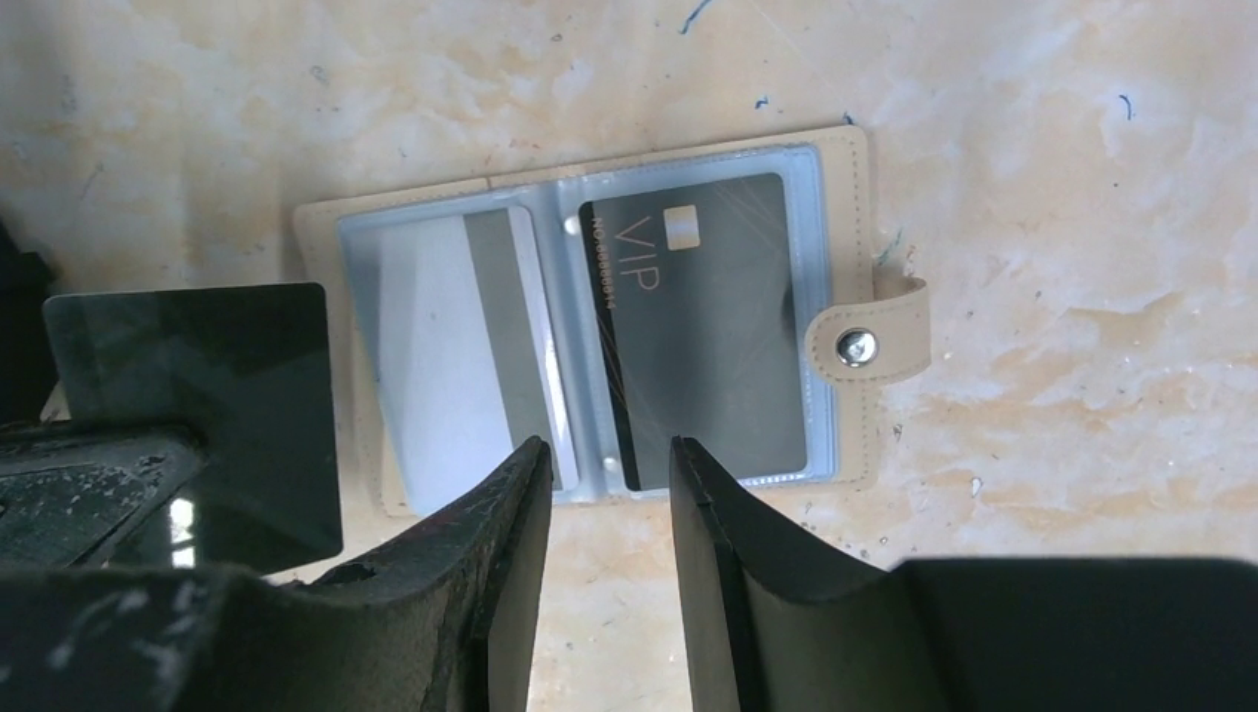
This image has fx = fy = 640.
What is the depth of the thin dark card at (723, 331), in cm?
17.6
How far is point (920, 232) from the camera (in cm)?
17.3
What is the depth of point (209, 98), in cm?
18.3
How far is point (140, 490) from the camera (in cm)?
14.6
